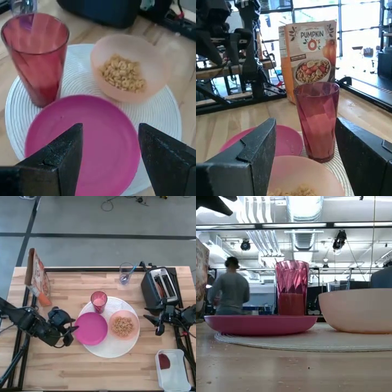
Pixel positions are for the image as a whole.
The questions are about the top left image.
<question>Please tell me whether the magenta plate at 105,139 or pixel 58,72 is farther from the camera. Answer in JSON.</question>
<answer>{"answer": "magenta plate at 105,139"}</answer>
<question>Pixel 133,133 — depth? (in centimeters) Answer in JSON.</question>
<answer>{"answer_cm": 32.7}</answer>
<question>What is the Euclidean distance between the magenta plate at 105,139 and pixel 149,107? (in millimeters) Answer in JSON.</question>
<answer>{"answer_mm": 131}</answer>
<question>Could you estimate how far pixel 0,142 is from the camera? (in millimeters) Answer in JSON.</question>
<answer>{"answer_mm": 303}</answer>
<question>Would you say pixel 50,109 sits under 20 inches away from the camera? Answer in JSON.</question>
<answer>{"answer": true}</answer>
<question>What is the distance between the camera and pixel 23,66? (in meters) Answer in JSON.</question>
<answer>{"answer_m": 0.240}</answer>
